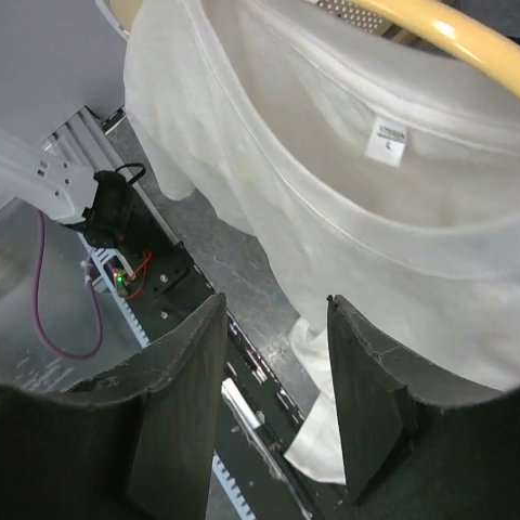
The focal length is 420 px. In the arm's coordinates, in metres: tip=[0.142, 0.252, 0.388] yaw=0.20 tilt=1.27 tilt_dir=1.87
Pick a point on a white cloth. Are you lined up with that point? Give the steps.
White cloth: at (480, 249)
Spot straight below the gripper: (372, 387)
Error right in the picture ≈ 0.068 m
Error up in the picture ≈ 0.013 m
Picture right, in the arm's axes = (cos(yaw), sin(yaw)) = (cos(0.20), sin(0.20)) = (0.980, 0.199)
Picture up, in the arm's axes = (-sin(yaw), cos(yaw)) = (-0.199, 0.980)
Move = error right × picture right + error up × picture up = 0.068 × (0.980, 0.199) + 0.013 × (-0.199, 0.980) = (0.064, 0.026) m
Goal = tip + move = (0.142, 0.252) + (0.064, 0.026) = (0.206, 0.278) m
Distance to move = √(0.064² + 0.026²) = 0.069 m
Lined up (within 0.02 m)? 0.069 ≥ 0.02, so no
